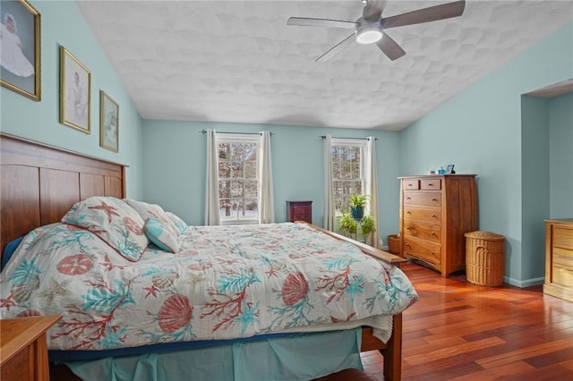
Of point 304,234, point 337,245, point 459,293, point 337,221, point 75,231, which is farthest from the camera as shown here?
point 337,221

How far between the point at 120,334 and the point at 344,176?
454 cm

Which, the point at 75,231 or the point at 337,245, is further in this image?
the point at 337,245

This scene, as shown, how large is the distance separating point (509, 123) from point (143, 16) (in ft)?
13.8

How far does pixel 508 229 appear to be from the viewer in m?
3.42

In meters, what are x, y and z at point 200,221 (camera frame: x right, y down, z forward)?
(-1.40, 0.51, 4.52)

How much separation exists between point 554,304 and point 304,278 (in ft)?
9.74

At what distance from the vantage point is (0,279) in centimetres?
115

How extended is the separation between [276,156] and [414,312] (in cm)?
312

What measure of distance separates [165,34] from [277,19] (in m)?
1.12

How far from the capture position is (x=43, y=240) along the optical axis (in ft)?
4.24

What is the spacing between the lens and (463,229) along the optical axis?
3.71m

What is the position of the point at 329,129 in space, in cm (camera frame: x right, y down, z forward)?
(80, -112, 505)

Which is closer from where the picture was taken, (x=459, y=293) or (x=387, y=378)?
(x=387, y=378)

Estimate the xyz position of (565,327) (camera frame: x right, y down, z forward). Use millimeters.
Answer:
(2323, 1145, 2297)

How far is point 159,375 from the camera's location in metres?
1.36

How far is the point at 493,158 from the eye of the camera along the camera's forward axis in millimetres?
3594

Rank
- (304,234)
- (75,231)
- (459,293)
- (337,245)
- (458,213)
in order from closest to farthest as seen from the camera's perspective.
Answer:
(75,231), (337,245), (304,234), (459,293), (458,213)

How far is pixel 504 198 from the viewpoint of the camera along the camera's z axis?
3.46 metres

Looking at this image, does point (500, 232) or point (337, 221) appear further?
point (337, 221)

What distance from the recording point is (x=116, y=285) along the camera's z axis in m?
1.25

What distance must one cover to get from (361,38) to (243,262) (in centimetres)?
197

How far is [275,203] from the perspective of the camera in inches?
188
